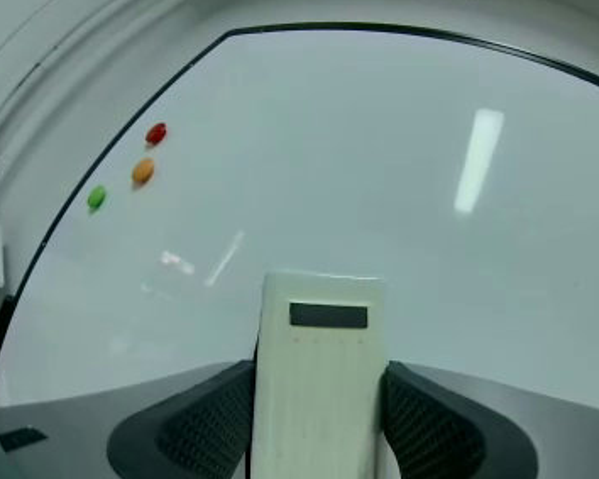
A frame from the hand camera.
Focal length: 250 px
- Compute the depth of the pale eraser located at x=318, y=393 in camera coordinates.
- 0.088 m
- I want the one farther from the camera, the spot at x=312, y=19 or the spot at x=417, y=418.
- The spot at x=312, y=19
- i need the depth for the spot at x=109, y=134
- 1.017 m
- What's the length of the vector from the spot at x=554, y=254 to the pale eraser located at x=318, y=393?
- 0.140 m
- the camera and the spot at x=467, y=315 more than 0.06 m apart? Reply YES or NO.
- YES
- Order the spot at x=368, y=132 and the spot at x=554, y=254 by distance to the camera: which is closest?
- The spot at x=554, y=254
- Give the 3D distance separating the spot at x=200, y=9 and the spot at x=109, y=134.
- 1.161 m
